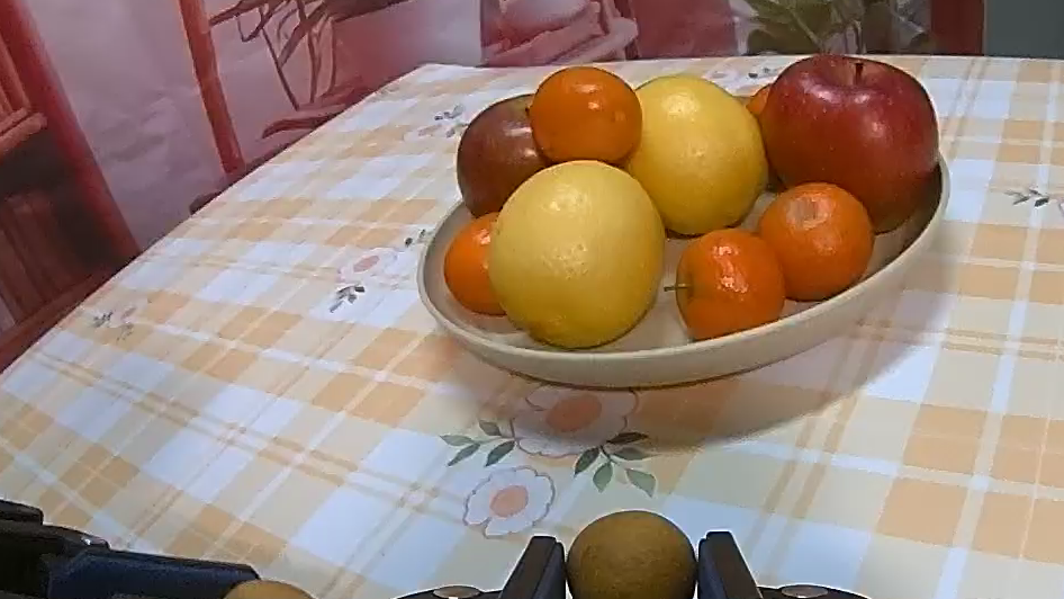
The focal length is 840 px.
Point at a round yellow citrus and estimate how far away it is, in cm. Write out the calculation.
Location: (578, 239)
Edge pixels: (490, 246), (662, 262)
Apparent size = √((662 - 490)² + (262 - 246)²) = 173 px
Actual size ≈ 5.4 cm
Depth = focal length · actual size / apparent size = 840 · 5.4 / 173 = 26.2 cm
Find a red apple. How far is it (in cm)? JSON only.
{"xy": [847, 122], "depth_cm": 26.2}
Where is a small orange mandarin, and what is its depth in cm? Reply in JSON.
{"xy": [815, 229], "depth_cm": 25.3}
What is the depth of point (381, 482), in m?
0.253
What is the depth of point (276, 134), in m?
0.700
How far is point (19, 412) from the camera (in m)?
0.363
